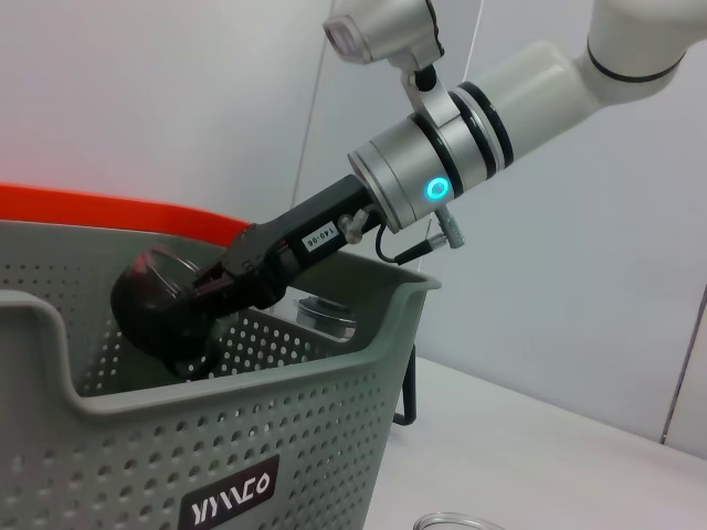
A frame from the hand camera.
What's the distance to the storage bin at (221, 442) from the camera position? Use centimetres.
approximately 27.3 centimetres

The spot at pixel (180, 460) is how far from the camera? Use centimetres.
approximately 25.6 centimetres

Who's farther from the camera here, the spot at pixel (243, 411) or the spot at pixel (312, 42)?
the spot at pixel (312, 42)

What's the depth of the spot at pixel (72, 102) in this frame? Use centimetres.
approximately 47.4 centimetres

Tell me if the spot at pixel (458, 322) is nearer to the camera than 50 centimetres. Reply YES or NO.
NO

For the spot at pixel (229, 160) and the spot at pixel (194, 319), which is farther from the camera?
the spot at pixel (229, 160)

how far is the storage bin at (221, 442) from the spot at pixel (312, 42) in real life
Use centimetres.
approximately 50.3 centimetres

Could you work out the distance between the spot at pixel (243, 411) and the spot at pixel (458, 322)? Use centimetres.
approximately 74.7 centimetres

